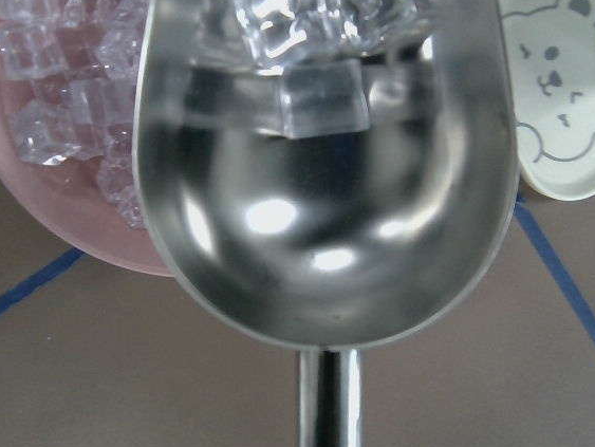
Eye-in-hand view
Of the point at (278, 278) and the point at (13, 324), which sits deeper in the scene? point at (13, 324)
Given the point at (424, 69) and the point at (583, 392), return the one farther from the camera. point at (583, 392)
Compute the norm of the vector from the point at (553, 171) to the point at (583, 392). In mm, please. 151
Out of the point at (553, 171) and the point at (323, 359), which one is the farther away? point at (553, 171)
How much distance separates the camera from the point at (395, 233) in mm? 137
What is the true 3D distance from the point at (395, 233) to the point at (13, 324) in mm? 277
